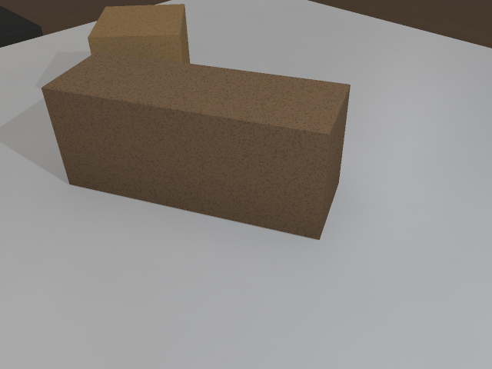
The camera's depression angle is 37 degrees.
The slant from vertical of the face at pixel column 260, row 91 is 90 degrees.
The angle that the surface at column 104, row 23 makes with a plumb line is 90 degrees.
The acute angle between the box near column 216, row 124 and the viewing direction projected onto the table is 70 degrees.
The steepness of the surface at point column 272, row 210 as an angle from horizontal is 90 degrees.
